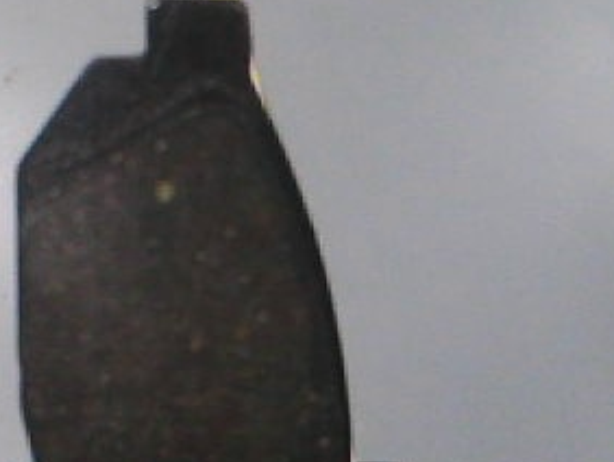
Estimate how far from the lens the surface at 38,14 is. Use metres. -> 1.67m
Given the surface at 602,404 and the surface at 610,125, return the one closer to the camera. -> the surface at 602,404
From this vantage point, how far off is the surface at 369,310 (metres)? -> 1.33m
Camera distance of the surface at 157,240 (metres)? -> 0.11m
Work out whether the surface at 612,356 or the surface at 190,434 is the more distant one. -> the surface at 612,356
